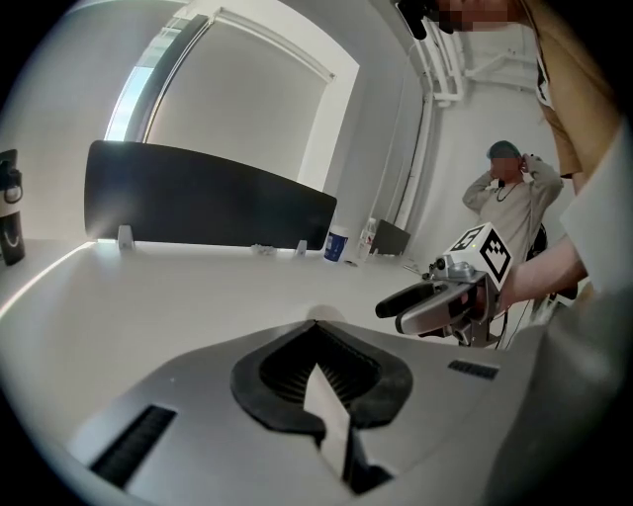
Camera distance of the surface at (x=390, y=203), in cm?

Depth: 119.6 centimeters.

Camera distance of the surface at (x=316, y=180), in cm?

Depth: 66.0 centimeters.

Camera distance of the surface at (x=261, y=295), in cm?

Depth: 29.6 centimeters.

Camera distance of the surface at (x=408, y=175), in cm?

Depth: 129.8 centimeters.

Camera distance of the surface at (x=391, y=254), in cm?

Depth: 127.7 centimeters.

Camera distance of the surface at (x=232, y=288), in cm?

Depth: 28.5 centimeters.

